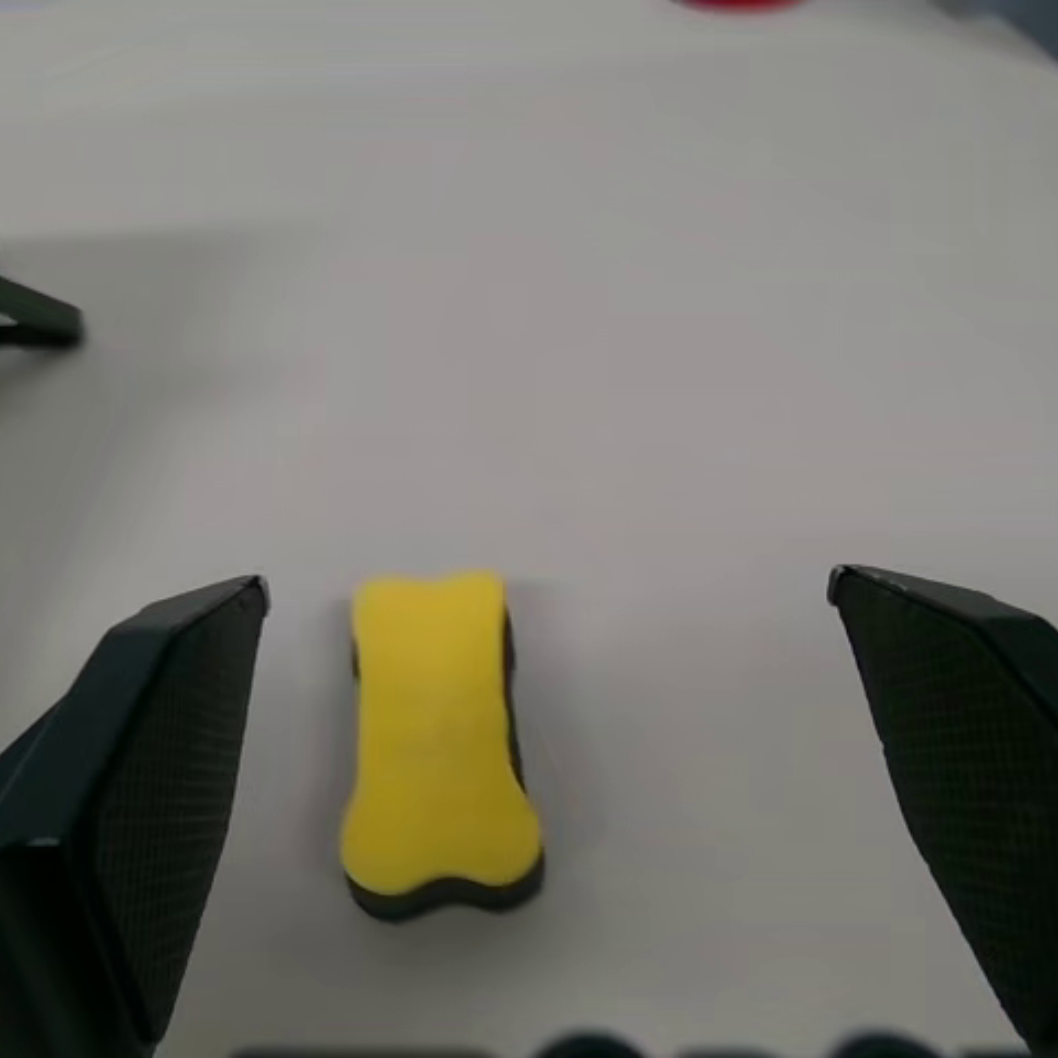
Prompt: For my lab report, what is the width of the eraser? (in inches) Use a full sentence.
Response: Edge to edge, the eraser spans 1.3 inches.

Prompt: If you measured the eraser with a tape, what would you get along its longest side? (in inches) Use a full sentence.
Response: The longest measurement of the eraser is around 2.6 inches.

Prompt: Need depth of the eraser from the camera. (in inches) Use a full sentence.
Response: The eraser has a depth from the camera of 6.7 inches.

